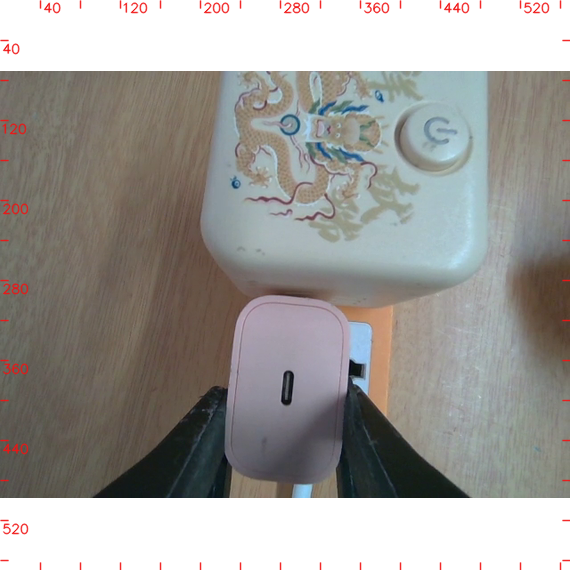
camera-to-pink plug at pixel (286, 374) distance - 79 millimeters
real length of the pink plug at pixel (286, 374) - 42 millimeters
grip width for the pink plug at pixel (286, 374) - 27 millimeters
